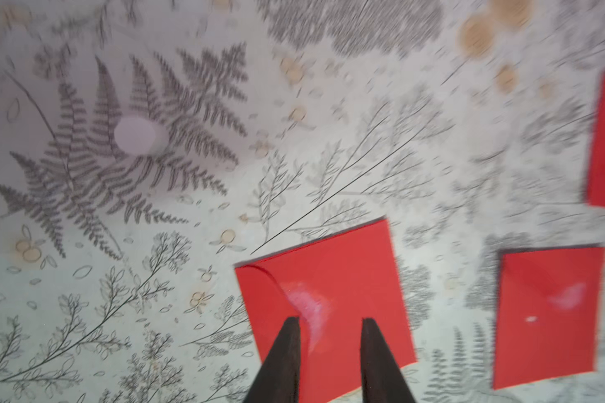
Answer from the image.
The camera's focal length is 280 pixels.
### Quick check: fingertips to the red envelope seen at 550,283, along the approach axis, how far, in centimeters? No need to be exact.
Roughly 10 centimeters

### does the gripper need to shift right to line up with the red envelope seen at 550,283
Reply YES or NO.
YES

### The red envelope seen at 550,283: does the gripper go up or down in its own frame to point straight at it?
Down

